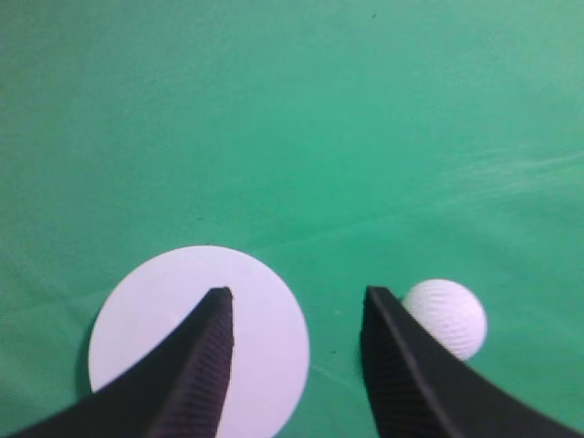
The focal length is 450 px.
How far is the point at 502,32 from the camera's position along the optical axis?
0.799 ft

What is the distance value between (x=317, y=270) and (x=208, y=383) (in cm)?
16.3

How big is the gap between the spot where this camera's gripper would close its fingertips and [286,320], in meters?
0.132

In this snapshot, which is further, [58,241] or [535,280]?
[58,241]

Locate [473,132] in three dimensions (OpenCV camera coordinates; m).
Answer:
(0.097, -0.038, 0.243)

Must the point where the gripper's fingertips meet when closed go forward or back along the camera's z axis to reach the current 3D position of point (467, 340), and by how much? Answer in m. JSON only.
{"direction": "forward", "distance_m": 0.099}

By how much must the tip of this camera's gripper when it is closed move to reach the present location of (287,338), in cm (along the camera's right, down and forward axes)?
(-0.5, 4.2, 12.7)

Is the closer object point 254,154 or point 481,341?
point 481,341

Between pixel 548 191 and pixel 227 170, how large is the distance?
0.570ft

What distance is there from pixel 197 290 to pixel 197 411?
0.173 metres

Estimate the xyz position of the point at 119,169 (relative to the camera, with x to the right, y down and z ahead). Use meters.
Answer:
(-0.102, -0.020, 0.269)

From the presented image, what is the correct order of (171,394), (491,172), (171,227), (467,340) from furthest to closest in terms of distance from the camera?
1. (171,227)
2. (491,172)
3. (467,340)
4. (171,394)

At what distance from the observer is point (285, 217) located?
0.835 feet

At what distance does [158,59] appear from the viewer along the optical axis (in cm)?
26.9

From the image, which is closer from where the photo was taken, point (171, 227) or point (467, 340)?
point (467, 340)

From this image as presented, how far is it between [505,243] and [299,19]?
16.7 centimetres

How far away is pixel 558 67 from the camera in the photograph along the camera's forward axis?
23.9 cm

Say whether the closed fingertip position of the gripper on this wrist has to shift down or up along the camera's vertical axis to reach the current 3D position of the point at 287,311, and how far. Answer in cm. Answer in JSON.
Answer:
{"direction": "down", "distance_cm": 2.8}

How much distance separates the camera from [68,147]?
0.273 metres

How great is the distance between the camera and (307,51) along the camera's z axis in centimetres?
25.7

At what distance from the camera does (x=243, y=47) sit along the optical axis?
0.862ft

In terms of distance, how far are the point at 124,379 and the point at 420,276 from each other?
0.638 feet

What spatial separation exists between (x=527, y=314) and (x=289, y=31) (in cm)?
20.1

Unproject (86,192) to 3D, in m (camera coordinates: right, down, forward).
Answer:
(-0.123, -0.007, 0.270)

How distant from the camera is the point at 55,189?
0.896 ft

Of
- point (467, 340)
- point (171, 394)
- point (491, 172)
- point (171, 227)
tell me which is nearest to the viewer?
point (171, 394)

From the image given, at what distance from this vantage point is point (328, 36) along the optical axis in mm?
256
